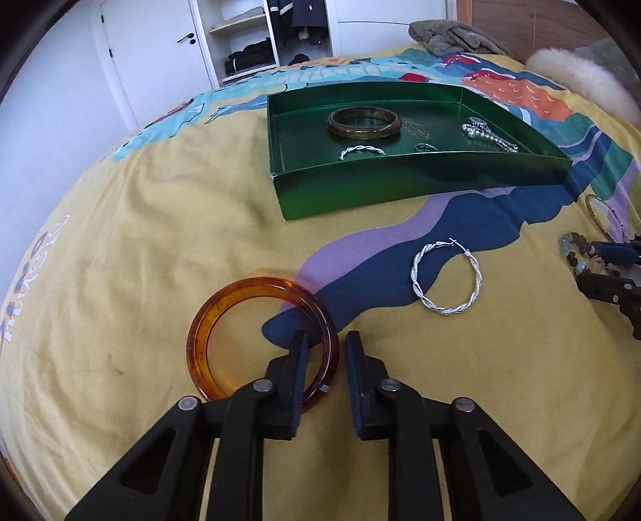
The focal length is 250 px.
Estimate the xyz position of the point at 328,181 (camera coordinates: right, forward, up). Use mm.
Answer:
(1, 133, 52)

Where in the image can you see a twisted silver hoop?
(446,277)

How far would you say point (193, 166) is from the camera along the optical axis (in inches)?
8.71

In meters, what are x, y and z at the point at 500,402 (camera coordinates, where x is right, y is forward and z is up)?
(0.079, 0.080, -0.059)

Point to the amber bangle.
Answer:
[263, 339]

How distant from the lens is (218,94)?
500mm

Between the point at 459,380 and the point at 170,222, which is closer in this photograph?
the point at 459,380

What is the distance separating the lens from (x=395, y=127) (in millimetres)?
199

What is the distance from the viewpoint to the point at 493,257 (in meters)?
0.119

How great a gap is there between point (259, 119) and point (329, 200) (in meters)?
0.219

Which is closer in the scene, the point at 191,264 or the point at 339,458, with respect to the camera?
the point at 339,458

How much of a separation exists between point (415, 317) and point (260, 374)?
0.254 feet

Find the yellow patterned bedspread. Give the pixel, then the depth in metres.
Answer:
[140, 241], 0.165 metres

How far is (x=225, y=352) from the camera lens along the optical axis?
0.114 m

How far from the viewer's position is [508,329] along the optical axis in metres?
0.097

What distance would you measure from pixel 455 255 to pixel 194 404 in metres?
0.138

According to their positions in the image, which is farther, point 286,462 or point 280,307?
point 280,307

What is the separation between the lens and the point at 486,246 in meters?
0.123

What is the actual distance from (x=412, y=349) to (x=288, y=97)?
0.312 m

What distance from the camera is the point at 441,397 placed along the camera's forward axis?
3.47 inches
